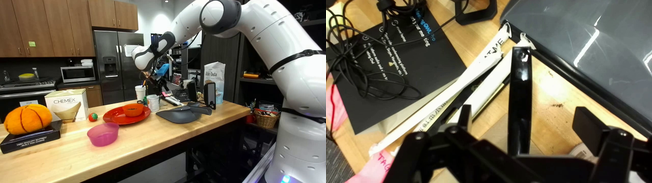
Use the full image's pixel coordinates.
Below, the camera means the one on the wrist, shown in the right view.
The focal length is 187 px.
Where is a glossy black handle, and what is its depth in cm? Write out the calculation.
Pixel: (520, 96)
Edge pixels: (508, 100), (531, 101)
Apparent size = √((531 - 508)² + (101 - 100)²) = 23 px
True size ≈ 2.1 cm
Depth = focal length · true size / apparent size = 187 · 2.1 / 23 = 17.1 cm
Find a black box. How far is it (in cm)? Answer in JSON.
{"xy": [415, 58], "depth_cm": 27.8}
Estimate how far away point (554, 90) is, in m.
0.234
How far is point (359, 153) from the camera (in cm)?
31.3
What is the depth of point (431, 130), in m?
0.255
